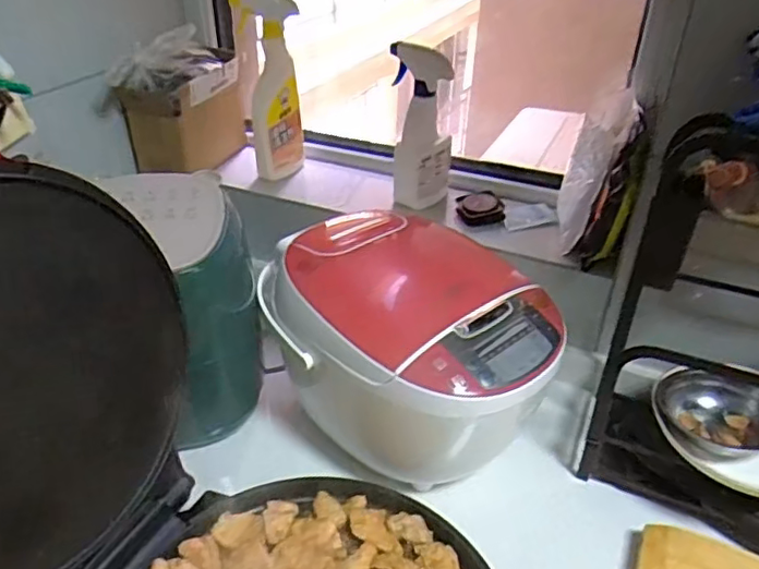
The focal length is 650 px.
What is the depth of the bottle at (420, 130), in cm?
91.5
